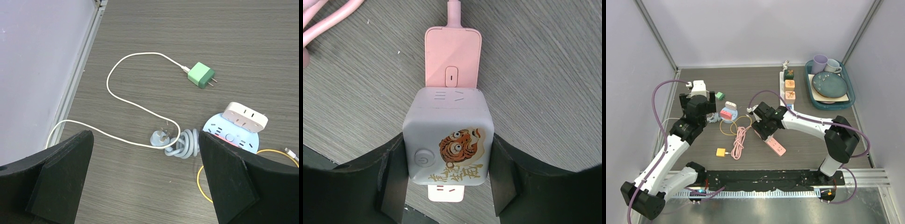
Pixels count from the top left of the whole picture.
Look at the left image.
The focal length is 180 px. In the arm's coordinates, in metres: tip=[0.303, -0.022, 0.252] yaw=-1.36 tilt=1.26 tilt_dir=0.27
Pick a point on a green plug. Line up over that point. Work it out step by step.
Green plug: at (201, 75)
Going straight down, the gripper lands at: (166, 165)
Offset right in the image ≈ 0.082 m
Offset up in the image ≈ 0.177 m
Image right, in the arm's axes = (cos(yaw), sin(yaw)) = (cos(-1.36), sin(-1.36)) = (0.209, -0.978)
Image up, in the arm's axes = (-sin(yaw), cos(yaw)) = (0.978, 0.209)
Move = offset right × image right + offset up × image up = 0.082 × (0.209, -0.978) + 0.177 × (0.978, 0.209) = (0.190, -0.043) m
Target = tip + move = (0.303, -0.022) + (0.190, -0.043) = (0.493, -0.065) m
Distance to move = √(0.190² + (-0.043)²) = 0.195 m
Lined up before moving (within 0.02 m)? 0.195 ≥ 0.02, so no
